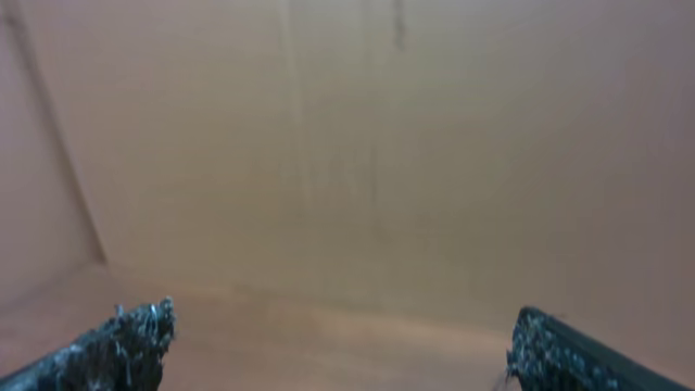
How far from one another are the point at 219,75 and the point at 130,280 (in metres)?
0.632

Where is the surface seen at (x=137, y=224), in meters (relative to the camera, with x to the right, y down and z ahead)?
(-0.541, 0.080, 0.915)

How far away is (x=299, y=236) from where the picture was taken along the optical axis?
74.1 cm

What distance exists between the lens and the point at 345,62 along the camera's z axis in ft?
1.867

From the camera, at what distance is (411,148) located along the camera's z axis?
0.587 m

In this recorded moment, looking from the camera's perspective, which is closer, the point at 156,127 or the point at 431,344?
the point at 431,344

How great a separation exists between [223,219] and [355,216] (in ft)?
1.057

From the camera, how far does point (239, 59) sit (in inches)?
24.91

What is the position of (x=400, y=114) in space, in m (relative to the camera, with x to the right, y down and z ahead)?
(0.090, -0.128, 0.571)

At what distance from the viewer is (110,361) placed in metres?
0.072

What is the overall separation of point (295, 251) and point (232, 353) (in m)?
0.230

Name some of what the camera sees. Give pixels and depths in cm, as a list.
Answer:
- blurred tan cardboard wall [358,141]: 61.4 cm

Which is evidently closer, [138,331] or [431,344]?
[138,331]

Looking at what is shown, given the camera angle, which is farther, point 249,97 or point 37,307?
point 37,307

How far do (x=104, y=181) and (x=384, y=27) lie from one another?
2.621 ft

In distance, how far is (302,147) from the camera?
658 mm

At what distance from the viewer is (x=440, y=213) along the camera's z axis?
0.613 meters

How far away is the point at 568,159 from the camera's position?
510mm
